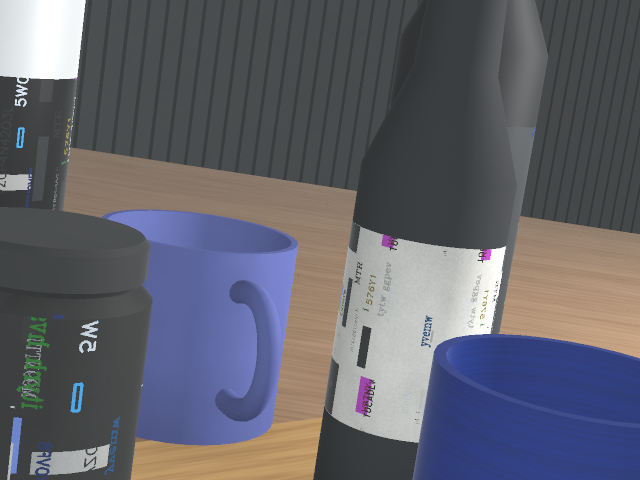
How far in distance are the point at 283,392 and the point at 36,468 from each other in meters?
0.27

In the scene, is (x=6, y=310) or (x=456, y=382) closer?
(x=456, y=382)

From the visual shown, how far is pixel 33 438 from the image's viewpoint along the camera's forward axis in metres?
0.36

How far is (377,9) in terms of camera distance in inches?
134.43

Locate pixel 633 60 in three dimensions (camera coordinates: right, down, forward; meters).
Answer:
(1.022, -0.585, 3.975)

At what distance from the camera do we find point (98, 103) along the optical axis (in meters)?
3.05

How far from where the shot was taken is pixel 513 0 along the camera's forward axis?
59.5 cm

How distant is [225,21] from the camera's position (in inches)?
125.15

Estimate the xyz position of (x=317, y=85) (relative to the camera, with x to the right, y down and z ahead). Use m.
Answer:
(-0.007, -0.427, 3.370)

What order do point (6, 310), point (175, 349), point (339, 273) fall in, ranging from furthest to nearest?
point (339, 273) > point (175, 349) > point (6, 310)

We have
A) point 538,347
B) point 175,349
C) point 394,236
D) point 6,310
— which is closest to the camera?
point 538,347

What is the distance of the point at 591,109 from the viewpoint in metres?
3.93

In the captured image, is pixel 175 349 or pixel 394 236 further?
pixel 175 349

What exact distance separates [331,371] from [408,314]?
0.154ft

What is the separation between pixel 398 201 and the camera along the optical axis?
443 millimetres

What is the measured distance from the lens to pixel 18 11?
407 mm

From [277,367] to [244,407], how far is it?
24mm

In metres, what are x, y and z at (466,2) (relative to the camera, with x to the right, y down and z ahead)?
(0.053, -0.086, 0.440)

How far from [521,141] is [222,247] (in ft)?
0.52

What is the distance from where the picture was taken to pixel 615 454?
10.27 inches

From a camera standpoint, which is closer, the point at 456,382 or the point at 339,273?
the point at 456,382

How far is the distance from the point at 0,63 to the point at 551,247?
858 mm
